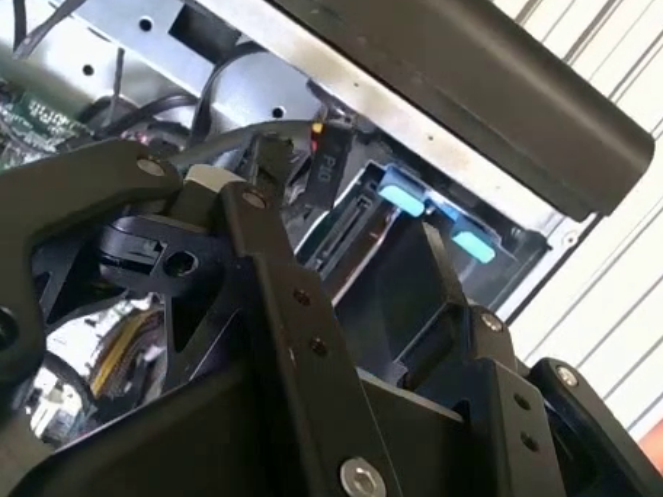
- Tell me the distance between the point at column 333, row 54 and the point at column 524, row 178. Measure in centimetres. Answer in a sentence.
- My estimate is 7.2 cm.
- Checking: how far is the point at column 239, row 85 from my camera right now? Measure in centimetres. Tell me briefly.
- 23.0 cm.
- Now find how far the blue carriers seen at column 476, row 246 is from the point at column 652, row 275. Measure in centimetres. Tell me briefly.
- 26.7 cm
- What margin of depth does the blue carriers seen at column 476, row 246 have over the point at column 333, row 54? Measure in centimetres. Answer in a sentence.
- The gap is 3.8 cm.
- Compare the point at column 266, row 273 with the point at column 652, row 275: which one is closer to the camera? Answer in a sentence.
- The point at column 266, row 273 is closest.
- Length of the straight line joining the point at column 239, row 85 and the point at column 266, row 273? Measure in centimetres. Answer in a sentence.
- I'd say 15.9 cm.
